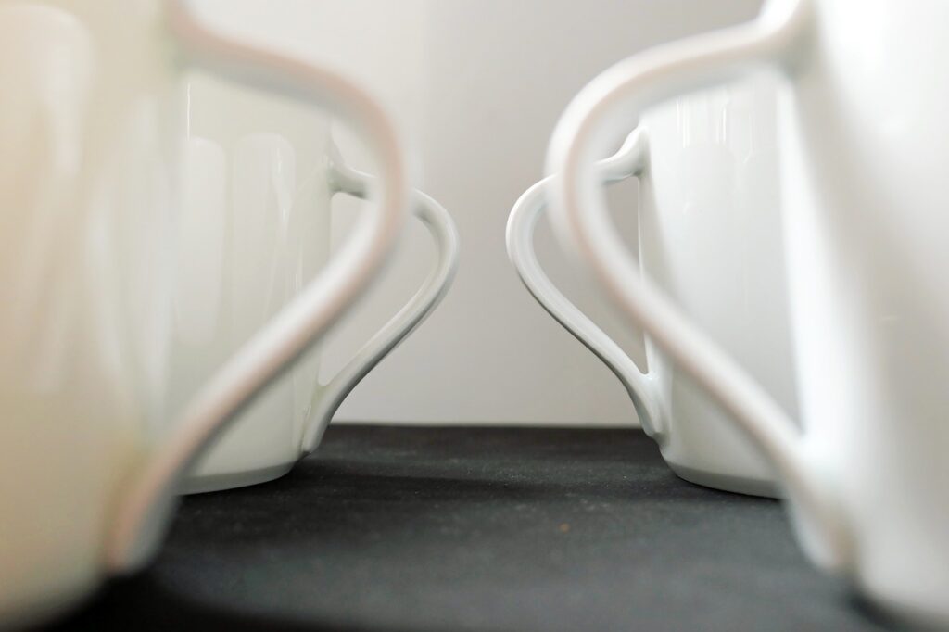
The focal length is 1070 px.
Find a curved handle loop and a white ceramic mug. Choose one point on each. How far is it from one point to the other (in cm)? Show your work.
Curved handle loop: pixel (560, 303), depth ≈ 25.8 cm
White ceramic mug: pixel (696, 271), depth ≈ 23.8 cm
Offset across the image ≈ 2.9 cm
Depth offset = 25.8 - 23.8 = 2.0 cm
Straight-line distance = √(offset across the image² + depth offset²) = √(2.9² + 2.0²) = 3.5 cm
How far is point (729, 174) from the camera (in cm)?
23.2
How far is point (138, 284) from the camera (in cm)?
17.4
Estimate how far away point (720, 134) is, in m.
0.234
